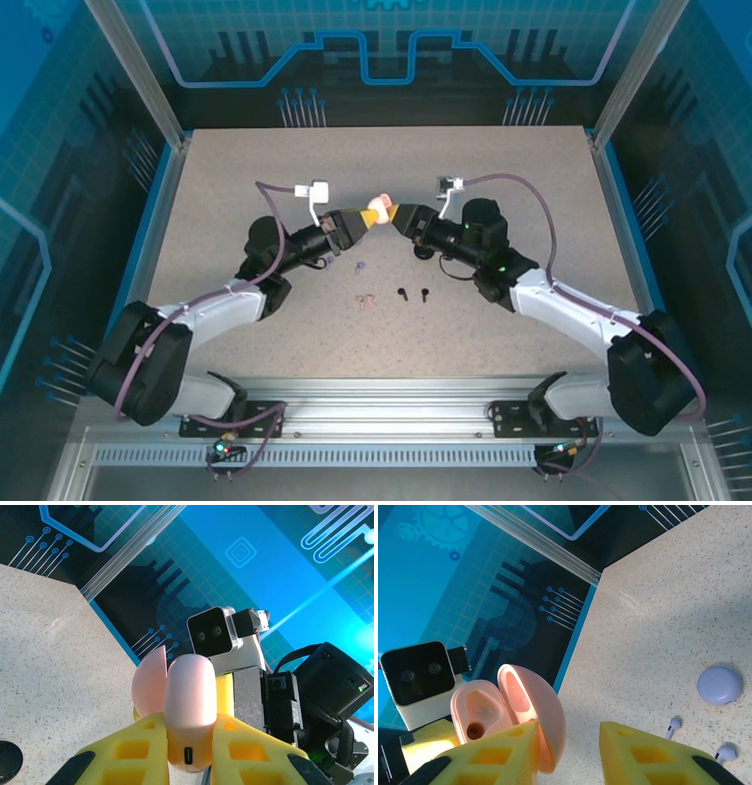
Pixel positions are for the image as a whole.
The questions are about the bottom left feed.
The pale pink charging case @ <190, 700> appears at a camera distance of 7.9 cm.
The width across the pale pink charging case @ <190, 700> works out to 1.9 cm.
The physical length of the pale pink charging case @ <190, 700> comes to roughly 4.4 cm.
